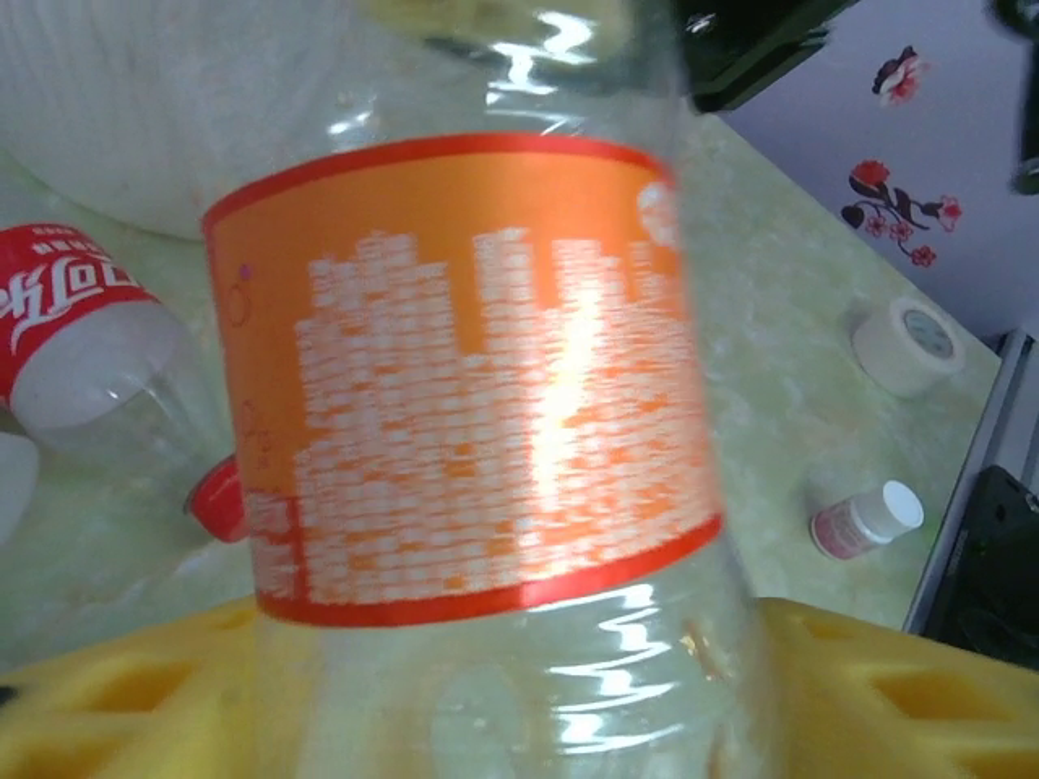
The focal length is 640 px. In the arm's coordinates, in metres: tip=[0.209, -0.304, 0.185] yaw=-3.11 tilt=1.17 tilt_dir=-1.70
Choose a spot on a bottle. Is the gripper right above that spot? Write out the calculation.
Bottle: at (473, 374)
Where the gripper would land: (526, 588)
Offset right in the image ≈ -0.021 m
Offset up in the image ≈ 0.005 m
Image right, in the arm's axes = (cos(yaw), sin(yaw)) = (cos(-3.11), sin(-3.11)) = (-1.000, -0.032)
Image up, in the arm's axes = (-sin(yaw), cos(yaw)) = (0.032, -1.000)
Move = offset right · image right + offset up · image up = -0.021 · (-1.000, -0.032) + 0.005 · (0.032, -1.000) = (0.021, -0.004) m
New position = tip + move = (0.209, -0.304) + (0.021, -0.004) = (0.230, -0.308) m
Distance to move = √(0.021² + (-0.004)²) = 0.021 m
Lined up (within 0.02 m)? 0.021 ≥ 0.02, so no
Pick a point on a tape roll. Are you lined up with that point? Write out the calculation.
Tape roll: at (908, 341)
Where the gripper would land: (526, 588)
Offset right in the image ≈ 0.329 m
Offset up in the image ≈ 0.257 m
Image right, in the arm's axes = (cos(yaw), sin(yaw)) = (cos(-3.11), sin(-3.11)) = (-1.000, -0.032)
Image up, in the arm's axes = (-sin(yaw), cos(yaw)) = (0.032, -1.000)
Move = offset right · image right + offset up · image up = 0.329 · (-1.000, -0.032) + 0.257 · (0.032, -1.000) = (-0.321, -0.268) m
New position = tip + move = (0.209, -0.304) + (-0.321, -0.268) = (-0.112, -0.572) m
Distance to move = √((-0.321)² + (-0.268)²) = 0.418 m
Lined up (within 0.02 m)? 0.418 ≥ 0.02, so no
